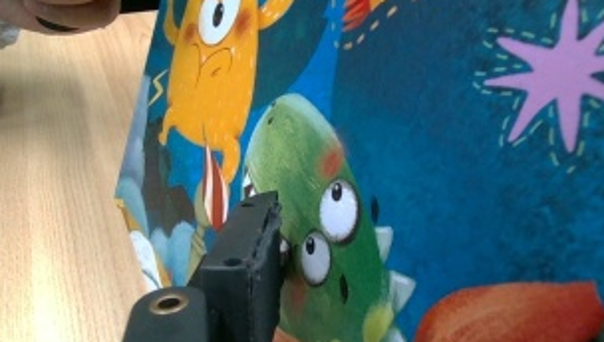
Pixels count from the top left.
The distance from the camera to the cover at (507,156) comes out to 5.8 centimetres.
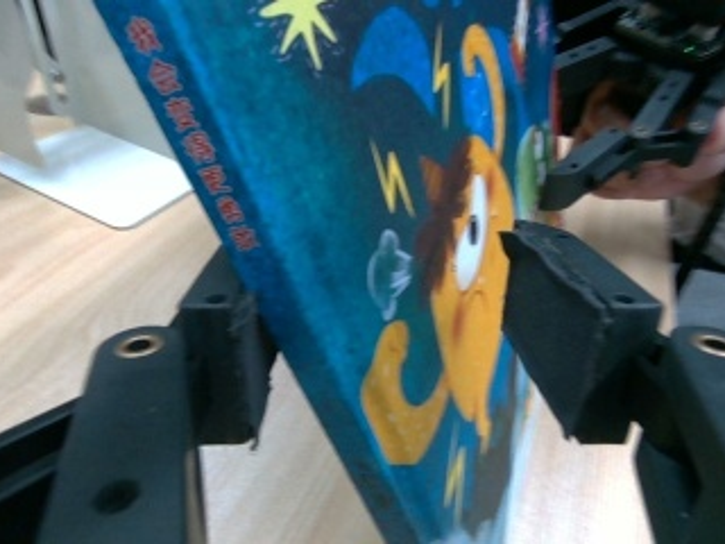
The distance from the camera to the spot at pixel (60,121) comes out to 40.5 centimetres.
